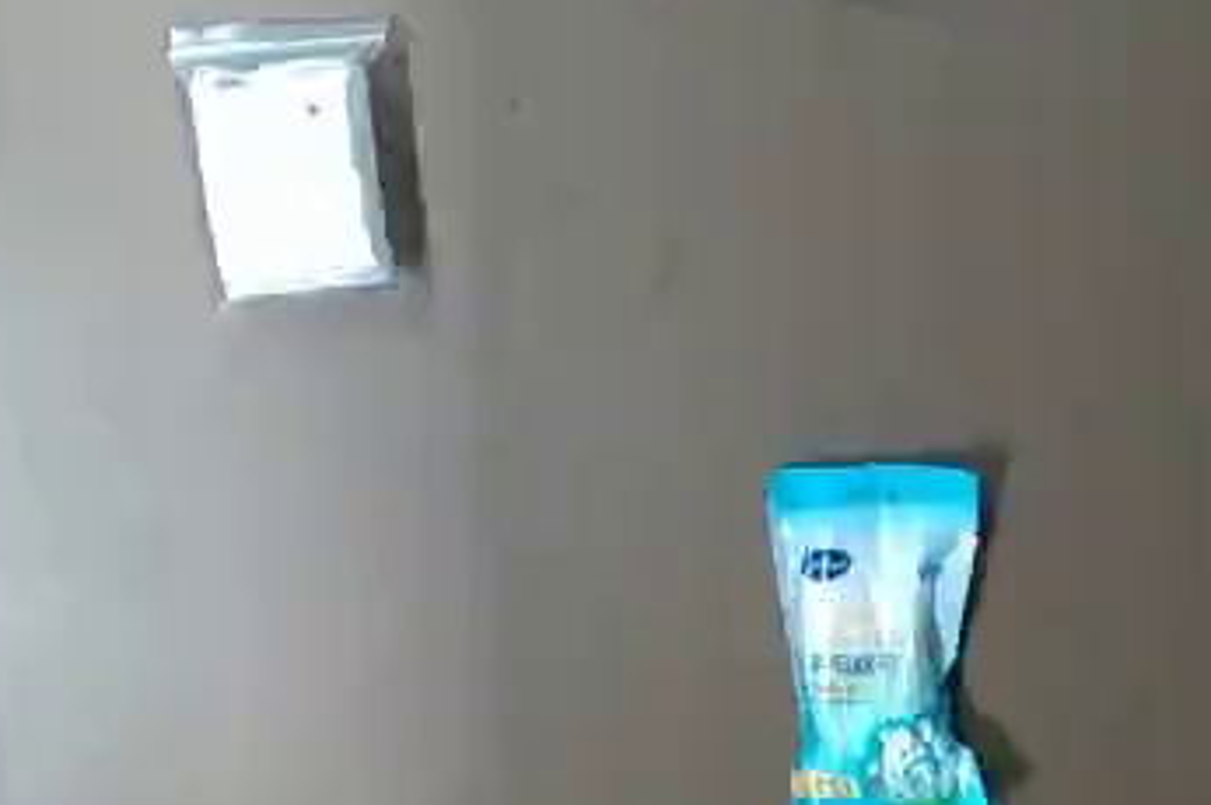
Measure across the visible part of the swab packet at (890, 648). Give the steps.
Real size ≈ 7.6 cm
Edge pixels: (791, 653), (959, 646)
Size in the image = √((959 − 791)² + (653 − 646)²) = 168 px
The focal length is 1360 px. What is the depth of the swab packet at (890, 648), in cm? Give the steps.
Distance = focal length × real size / size in the image = 1360 × 7.6 / 168 = 61.5 cm
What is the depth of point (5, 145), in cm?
59.4
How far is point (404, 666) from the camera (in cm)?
63.2
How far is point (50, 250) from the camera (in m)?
0.602
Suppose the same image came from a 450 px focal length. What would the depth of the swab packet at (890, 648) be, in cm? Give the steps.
Distance = focal length × real size / size in the image = 450 × 7.6 / 168 = 20.4 cm
